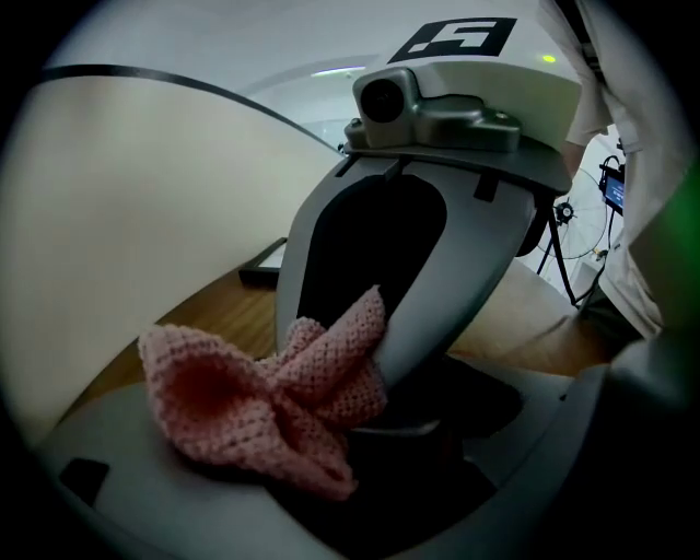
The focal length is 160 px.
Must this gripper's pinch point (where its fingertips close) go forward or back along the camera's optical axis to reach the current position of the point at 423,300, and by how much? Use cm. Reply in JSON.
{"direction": "back", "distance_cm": 5.4}

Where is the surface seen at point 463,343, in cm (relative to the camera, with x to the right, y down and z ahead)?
(9.9, 6.0, 12.5)

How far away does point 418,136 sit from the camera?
0.230 feet

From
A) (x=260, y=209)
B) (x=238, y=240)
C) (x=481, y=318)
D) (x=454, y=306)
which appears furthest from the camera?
(x=260, y=209)

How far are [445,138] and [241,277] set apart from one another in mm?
247

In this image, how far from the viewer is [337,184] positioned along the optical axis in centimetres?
9.5

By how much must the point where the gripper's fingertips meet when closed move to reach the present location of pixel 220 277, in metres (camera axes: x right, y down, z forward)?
(-0.198, -0.054, 0.089)

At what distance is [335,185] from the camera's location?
0.095m

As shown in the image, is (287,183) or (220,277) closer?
(220,277)

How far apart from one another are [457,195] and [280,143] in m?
0.360

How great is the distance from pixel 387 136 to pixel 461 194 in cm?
5.6

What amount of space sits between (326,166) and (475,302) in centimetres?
59.0

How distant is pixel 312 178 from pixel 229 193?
0.282 meters

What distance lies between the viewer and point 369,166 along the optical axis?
0.090 m

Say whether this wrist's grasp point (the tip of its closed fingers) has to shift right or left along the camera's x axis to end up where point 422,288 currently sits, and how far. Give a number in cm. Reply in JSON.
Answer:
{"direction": "right", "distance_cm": 1.8}

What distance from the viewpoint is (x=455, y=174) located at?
0.213ft

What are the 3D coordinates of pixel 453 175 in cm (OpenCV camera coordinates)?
(4.9, -5.0, 6.5)

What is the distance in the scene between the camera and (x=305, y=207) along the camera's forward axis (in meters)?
0.100

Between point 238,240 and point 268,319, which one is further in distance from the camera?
point 238,240

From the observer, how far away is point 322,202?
0.095 meters

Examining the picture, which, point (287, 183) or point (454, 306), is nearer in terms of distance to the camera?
point (454, 306)

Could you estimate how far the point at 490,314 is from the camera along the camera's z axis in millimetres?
161

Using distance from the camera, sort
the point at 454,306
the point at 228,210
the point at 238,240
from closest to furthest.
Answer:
the point at 454,306, the point at 228,210, the point at 238,240

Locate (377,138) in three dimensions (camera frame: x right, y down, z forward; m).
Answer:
(0.015, -0.085, 0.082)

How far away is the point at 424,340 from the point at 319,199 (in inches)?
3.75

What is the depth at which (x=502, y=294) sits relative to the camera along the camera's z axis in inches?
7.90

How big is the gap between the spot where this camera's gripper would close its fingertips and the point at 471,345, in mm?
101
